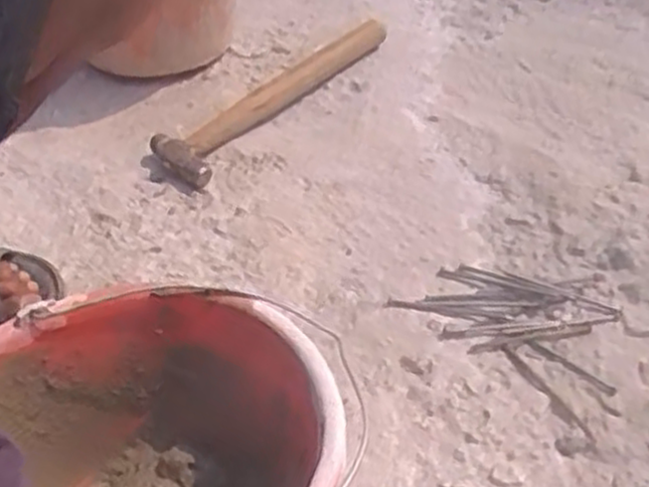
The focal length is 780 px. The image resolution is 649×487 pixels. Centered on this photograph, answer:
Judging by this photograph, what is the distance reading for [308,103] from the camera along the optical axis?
953 millimetres

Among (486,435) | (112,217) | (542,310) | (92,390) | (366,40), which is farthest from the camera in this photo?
(366,40)

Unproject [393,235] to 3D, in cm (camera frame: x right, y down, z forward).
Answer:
(6.7, -0.8, 78.9)

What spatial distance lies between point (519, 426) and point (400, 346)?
11.7 centimetres

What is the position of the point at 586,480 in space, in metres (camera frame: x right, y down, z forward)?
(0.195, 0.177, 0.592)

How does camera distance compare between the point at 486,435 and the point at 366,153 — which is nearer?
the point at 486,435

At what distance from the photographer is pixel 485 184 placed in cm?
84.4

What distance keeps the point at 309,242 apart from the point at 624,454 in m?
0.338

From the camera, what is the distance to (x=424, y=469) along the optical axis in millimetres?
593

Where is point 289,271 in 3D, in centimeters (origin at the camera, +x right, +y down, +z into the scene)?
(-3.4, 2.8, 75.3)

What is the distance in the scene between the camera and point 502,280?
0.727 meters

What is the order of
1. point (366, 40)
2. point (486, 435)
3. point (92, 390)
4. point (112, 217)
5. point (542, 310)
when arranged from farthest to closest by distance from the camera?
point (366, 40) > point (112, 217) > point (542, 310) > point (486, 435) > point (92, 390)

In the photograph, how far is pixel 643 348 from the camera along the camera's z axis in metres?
0.678

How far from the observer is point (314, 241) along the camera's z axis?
779mm

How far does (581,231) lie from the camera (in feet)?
2.554

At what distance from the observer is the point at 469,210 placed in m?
0.816

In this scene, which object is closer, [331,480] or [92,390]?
[331,480]

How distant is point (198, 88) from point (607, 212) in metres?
0.502

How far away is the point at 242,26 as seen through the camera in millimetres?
1085

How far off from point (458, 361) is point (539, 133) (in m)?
0.348

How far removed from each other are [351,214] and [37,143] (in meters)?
0.389

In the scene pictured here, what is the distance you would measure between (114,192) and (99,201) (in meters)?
0.020

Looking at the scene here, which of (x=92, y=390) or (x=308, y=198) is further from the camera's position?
(x=308, y=198)
